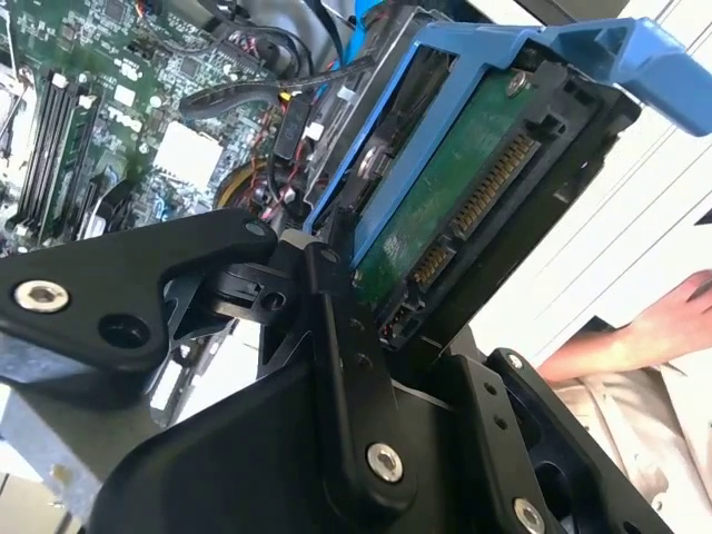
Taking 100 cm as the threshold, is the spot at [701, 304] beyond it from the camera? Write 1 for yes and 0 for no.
0
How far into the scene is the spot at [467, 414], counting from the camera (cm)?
approximately 8.9 cm
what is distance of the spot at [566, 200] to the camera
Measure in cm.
approximately 9.1 cm
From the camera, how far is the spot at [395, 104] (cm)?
approximately 16.7 cm
